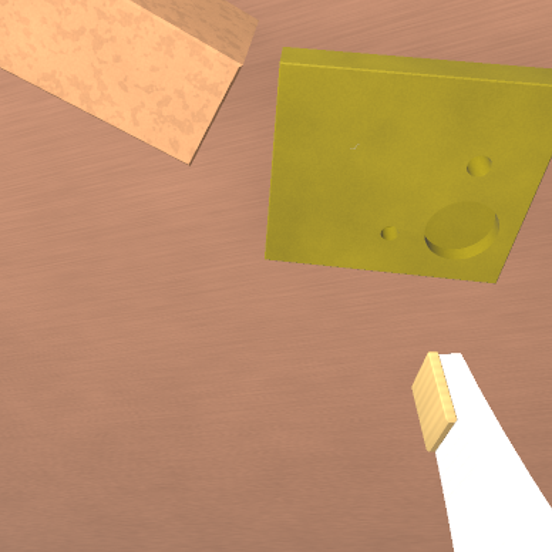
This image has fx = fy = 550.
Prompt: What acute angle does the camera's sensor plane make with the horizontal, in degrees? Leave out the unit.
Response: 40

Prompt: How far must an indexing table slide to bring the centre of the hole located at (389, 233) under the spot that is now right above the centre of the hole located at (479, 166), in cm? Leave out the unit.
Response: 4.3

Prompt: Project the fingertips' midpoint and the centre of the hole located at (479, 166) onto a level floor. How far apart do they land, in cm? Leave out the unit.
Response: 8.6

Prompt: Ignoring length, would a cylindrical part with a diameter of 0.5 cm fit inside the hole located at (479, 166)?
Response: yep

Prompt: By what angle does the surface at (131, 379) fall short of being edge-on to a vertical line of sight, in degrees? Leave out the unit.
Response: 90

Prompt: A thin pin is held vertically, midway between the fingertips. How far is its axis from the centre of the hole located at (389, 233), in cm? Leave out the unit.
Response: 6.8

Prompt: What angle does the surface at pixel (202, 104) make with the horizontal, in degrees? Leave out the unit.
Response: 0

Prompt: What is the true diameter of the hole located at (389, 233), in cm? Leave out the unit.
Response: 0.7

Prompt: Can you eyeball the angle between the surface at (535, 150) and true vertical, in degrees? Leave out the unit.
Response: 90

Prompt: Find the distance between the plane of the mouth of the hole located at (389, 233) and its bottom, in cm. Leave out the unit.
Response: 0.9

